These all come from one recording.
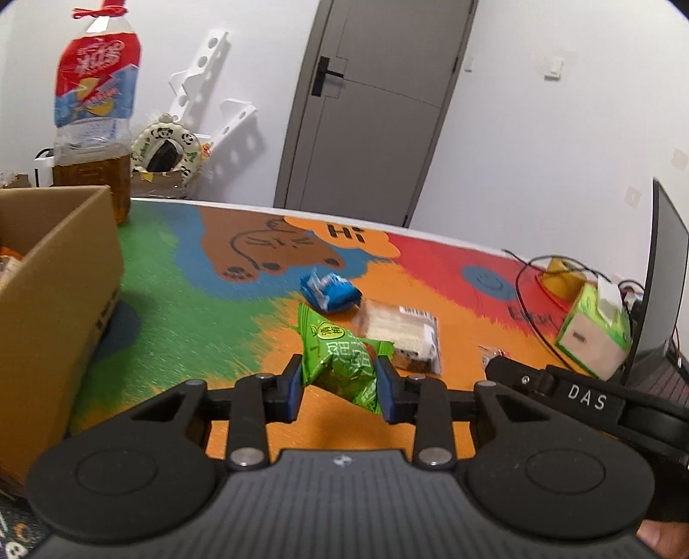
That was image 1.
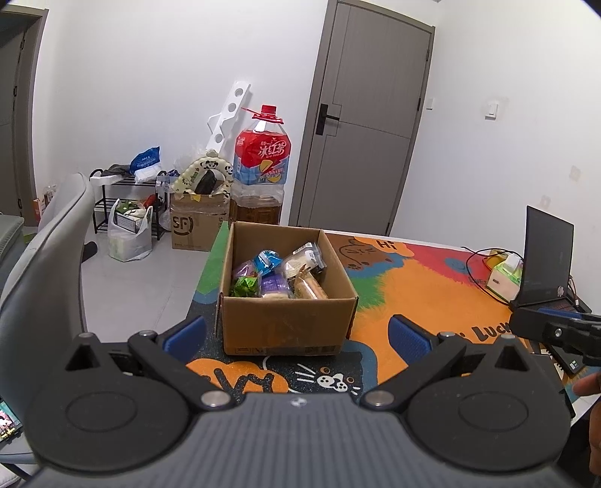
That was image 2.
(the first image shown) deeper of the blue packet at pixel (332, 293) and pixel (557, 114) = Pixel (557, 114)
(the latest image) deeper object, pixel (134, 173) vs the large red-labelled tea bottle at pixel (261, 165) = Pixel (134, 173)
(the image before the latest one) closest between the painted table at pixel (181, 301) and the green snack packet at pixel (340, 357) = The green snack packet
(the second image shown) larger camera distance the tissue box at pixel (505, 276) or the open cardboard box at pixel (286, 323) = The tissue box
